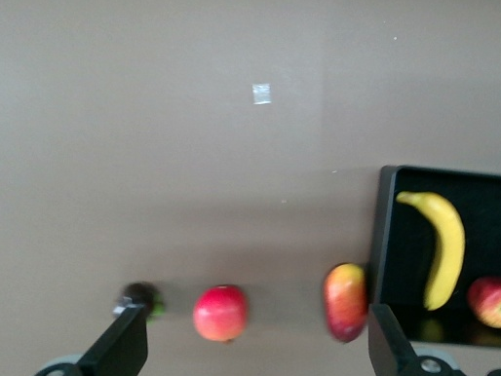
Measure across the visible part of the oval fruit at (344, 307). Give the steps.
Physical size ≈ 11.4 cm
Edge pixels: (342, 264), (347, 342)
Size in the image = sqrt((347 - 342)^2 + (342 - 264)^2) = 78 px
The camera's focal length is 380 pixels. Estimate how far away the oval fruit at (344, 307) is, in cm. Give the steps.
Distance = focal length * physical size / size in the image = 380 * 11.4 / 78 = 55.5 cm
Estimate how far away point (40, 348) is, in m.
0.61
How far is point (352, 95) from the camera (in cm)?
57.0
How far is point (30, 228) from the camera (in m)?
0.59
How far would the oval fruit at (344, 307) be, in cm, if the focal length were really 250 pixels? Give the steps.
Distance = focal length * physical size / size in the image = 250 * 11.4 / 78 = 36.5 cm
